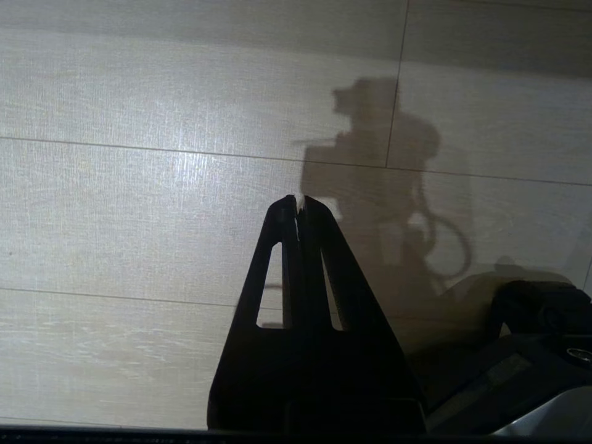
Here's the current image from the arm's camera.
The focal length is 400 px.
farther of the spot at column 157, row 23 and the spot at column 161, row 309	the spot at column 161, row 309
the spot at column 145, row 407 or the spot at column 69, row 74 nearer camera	the spot at column 69, row 74
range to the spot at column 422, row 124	50.0 centimeters
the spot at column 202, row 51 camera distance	46.0 centimeters
